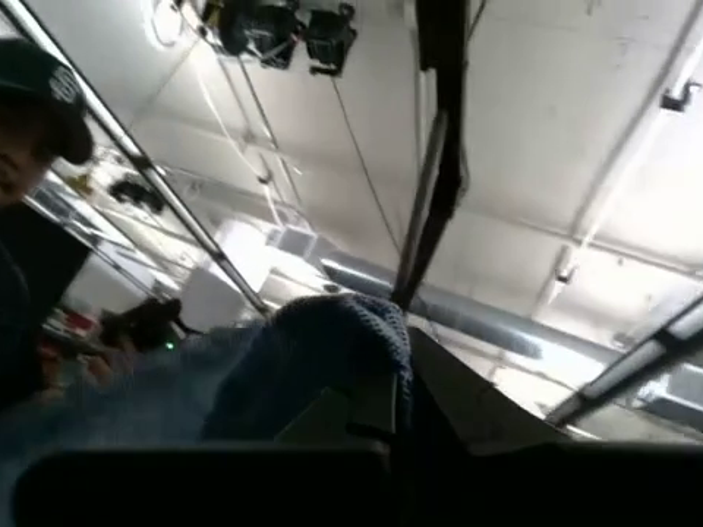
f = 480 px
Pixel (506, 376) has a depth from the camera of 3.36 metres.
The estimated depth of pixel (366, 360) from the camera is 0.08 metres.
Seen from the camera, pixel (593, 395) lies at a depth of 2.78 metres.
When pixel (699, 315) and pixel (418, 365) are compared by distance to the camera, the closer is pixel (418, 365).
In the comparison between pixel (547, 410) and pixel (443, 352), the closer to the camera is pixel (443, 352).
